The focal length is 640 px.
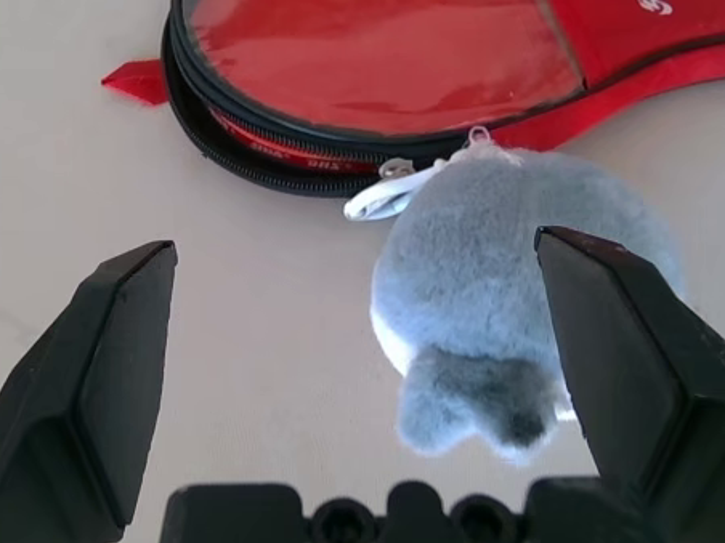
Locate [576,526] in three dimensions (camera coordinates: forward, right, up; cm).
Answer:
(6.6, 2.1, -2.5)

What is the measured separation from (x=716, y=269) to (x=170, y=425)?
0.203 m

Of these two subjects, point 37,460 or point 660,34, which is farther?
point 660,34

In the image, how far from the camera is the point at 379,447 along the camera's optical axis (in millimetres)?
213

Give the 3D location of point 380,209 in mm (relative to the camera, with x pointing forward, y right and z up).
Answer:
(236, 7, 23)

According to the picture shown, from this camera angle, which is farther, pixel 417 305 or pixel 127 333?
pixel 417 305

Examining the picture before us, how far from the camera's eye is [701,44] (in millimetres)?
260

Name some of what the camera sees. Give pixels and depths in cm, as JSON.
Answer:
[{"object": "case", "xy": [502, 8], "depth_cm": 27.4}]

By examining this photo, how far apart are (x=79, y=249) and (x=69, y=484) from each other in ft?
0.591

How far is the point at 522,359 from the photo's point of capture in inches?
6.54

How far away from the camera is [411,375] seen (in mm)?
174

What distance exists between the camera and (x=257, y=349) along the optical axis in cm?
22.7

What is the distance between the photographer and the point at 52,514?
0.077 m

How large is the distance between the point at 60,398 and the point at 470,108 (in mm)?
204

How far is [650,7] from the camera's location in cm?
26.8

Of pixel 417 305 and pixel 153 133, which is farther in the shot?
pixel 153 133

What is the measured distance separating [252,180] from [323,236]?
0.118 feet

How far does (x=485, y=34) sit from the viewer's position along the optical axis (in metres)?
0.268
